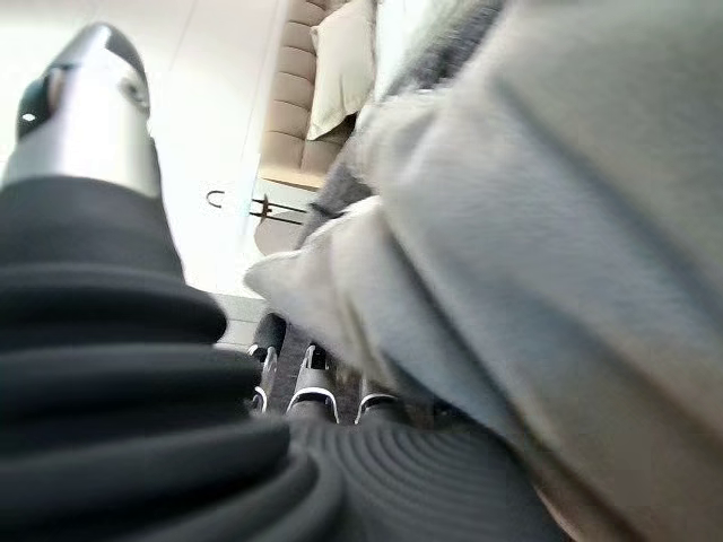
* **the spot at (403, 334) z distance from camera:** 2.9 inches
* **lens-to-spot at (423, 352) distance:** 2.8 inches
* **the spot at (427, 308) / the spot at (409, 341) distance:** 0.3 inches
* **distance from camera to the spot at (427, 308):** 2.8 inches
